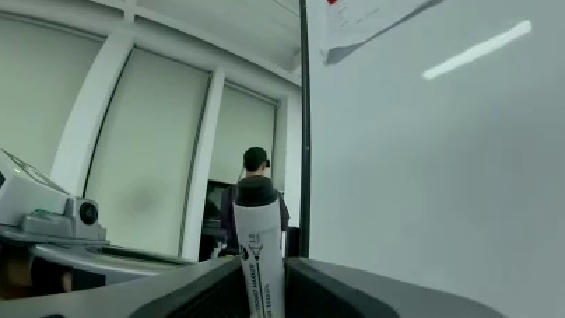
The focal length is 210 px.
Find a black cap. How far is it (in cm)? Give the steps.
Location: (256, 192)
Endpoints: (237, 191), (274, 191)
Apparent size = 274 − 237 = 37 px
Physical size ≈ 1.7 cm
Distance = focal length × physical size ÷ apparent size = 210 × 1.7 ÷ 37 = 9.6 cm
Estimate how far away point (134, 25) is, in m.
1.386
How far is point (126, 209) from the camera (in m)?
1.249
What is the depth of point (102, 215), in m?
1.157
